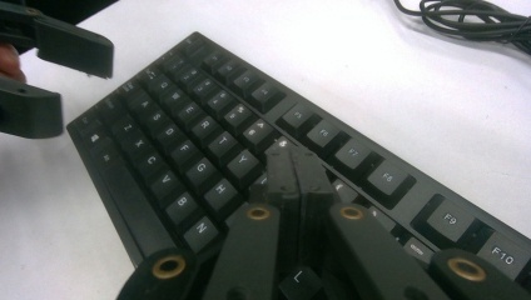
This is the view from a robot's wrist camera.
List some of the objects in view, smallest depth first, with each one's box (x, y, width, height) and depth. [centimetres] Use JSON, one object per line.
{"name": "black keyboard", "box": [68, 32, 463, 258], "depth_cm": 15.9}
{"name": "black cable", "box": [393, 0, 138, 55], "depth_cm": 19.1}

